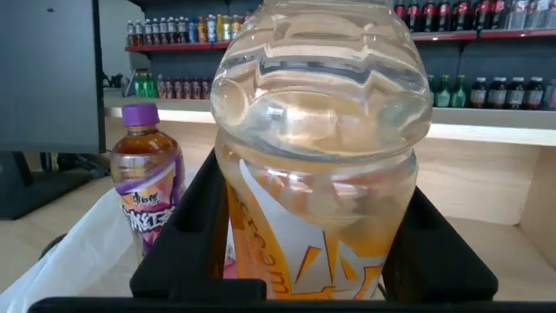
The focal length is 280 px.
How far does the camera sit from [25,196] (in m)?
0.59

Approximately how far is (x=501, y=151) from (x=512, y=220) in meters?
0.12

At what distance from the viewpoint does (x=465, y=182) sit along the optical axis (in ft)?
1.52

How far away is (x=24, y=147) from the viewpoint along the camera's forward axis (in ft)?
1.82

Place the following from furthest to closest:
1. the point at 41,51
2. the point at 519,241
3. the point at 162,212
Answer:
the point at 41,51 → the point at 519,241 → the point at 162,212

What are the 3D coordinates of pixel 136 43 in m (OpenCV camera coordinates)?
(-0.926, -0.744, 1.872)

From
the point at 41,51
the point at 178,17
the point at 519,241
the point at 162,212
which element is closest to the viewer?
the point at 162,212

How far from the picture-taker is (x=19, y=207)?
547 millimetres

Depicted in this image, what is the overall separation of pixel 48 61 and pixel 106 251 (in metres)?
0.40

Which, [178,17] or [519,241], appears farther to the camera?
[178,17]

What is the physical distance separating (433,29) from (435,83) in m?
0.32

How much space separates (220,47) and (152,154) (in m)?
1.77

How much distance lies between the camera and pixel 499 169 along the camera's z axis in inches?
17.28

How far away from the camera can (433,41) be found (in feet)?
5.58

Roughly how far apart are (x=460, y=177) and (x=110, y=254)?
0.53 meters

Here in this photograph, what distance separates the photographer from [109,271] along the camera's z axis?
1.150ft

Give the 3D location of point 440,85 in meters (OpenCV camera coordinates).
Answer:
(0.992, -0.428, 1.712)

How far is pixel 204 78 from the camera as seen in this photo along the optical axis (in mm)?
1936

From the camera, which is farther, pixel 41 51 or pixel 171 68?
pixel 171 68

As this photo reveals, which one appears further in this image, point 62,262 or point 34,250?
point 34,250

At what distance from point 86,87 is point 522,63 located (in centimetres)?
207.8

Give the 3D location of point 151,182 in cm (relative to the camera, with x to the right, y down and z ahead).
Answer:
(-11.0, 2.3, 24.9)

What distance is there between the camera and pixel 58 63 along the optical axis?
20.26 inches
